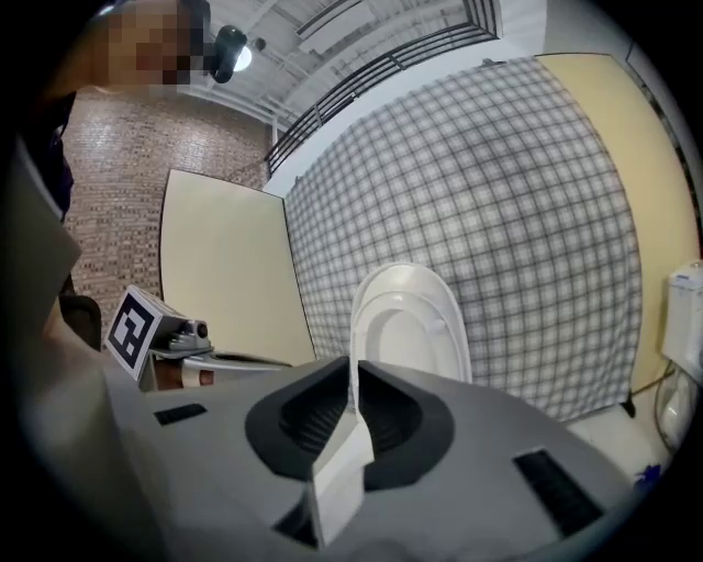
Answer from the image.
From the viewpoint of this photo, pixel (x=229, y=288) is 82.9 cm away.
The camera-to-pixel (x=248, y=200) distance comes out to 100.2 cm.
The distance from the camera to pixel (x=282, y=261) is 118.2 cm.
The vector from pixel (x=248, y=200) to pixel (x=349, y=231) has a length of 80.6 cm.
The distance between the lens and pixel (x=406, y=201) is 62.3 cm.
